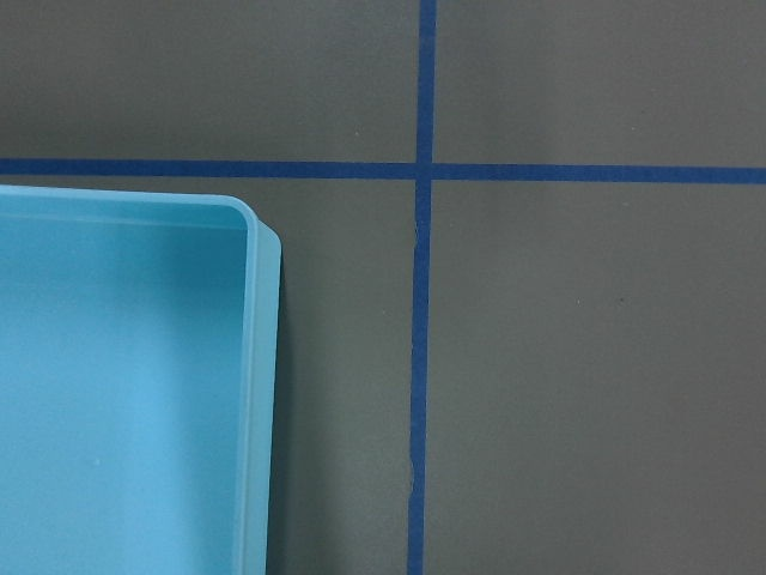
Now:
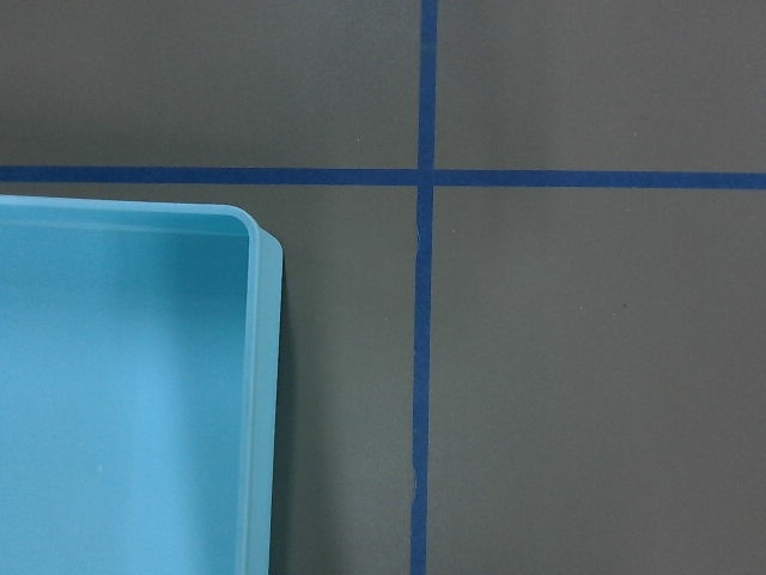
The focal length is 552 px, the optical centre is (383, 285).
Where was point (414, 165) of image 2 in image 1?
[413, 159]
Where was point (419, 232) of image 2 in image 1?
[417, 226]
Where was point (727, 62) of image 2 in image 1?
[725, 57]
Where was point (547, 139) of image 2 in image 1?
[545, 133]
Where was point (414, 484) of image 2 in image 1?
[412, 477]
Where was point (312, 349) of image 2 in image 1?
[310, 342]
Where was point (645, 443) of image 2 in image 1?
[642, 437]
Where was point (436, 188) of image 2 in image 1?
[434, 182]
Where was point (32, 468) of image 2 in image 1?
[30, 461]
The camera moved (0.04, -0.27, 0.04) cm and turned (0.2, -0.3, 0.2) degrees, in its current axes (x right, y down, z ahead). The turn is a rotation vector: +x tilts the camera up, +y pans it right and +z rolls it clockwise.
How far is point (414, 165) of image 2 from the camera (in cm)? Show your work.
In image 1: (413, 159)
Lens distortion: small
Corrected for the turn = (413, 159) rotated by (-0.2, 0.3, -0.2) degrees = (415, 161)
Shift in y = 161 − 165 = -4 px, too small to triangulate
Depth by eye ≈ 35.1 cm
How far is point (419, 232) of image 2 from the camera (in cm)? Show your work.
In image 1: (417, 226)
Lens distortion: small
Corrected for the turn = (417, 226) rotated by (-0.2, 0.3, -0.2) degrees = (420, 228)
Shift in y = 228 − 232 = -4 px, too small to triangulate
Depth by eye ≈ 35.3 cm
